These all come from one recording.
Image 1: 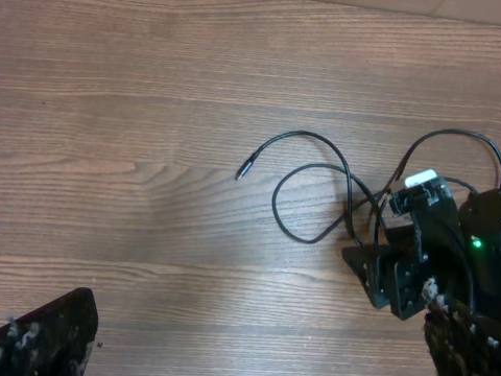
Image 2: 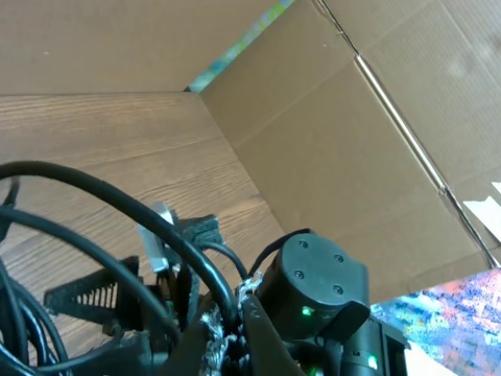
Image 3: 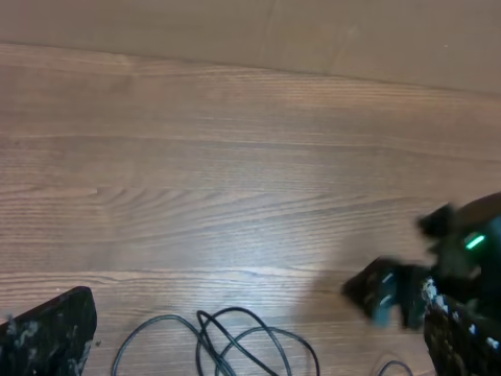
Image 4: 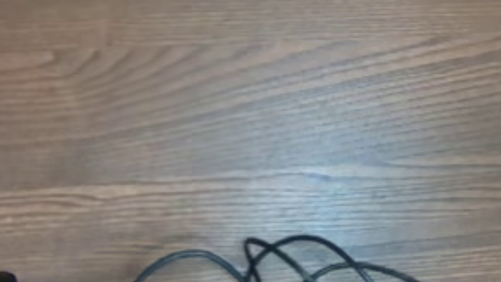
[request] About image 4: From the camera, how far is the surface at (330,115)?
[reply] 518 millimeters
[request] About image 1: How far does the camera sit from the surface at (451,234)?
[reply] 296 millimeters
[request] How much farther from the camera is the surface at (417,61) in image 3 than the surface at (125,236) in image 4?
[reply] 162 millimeters
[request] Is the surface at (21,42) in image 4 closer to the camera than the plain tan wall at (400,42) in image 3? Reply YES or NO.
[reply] YES
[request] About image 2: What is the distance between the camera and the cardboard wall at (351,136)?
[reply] 891 millimeters
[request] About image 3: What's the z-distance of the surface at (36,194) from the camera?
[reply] 500 millimeters
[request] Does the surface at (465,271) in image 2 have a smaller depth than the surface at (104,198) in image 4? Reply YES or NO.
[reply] NO
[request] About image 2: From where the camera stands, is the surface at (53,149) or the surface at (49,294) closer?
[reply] the surface at (49,294)
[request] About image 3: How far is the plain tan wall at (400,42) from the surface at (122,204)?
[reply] 555 millimeters
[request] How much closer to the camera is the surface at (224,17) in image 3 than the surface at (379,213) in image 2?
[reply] 369 millimeters
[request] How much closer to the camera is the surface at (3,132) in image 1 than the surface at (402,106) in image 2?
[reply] 385 millimeters
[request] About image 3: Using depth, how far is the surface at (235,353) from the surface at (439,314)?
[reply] 437 millimeters
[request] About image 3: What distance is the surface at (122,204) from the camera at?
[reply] 517 millimeters
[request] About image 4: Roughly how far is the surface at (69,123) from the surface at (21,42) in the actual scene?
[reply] 89 millimeters
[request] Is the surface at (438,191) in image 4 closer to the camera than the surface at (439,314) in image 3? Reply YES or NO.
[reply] NO
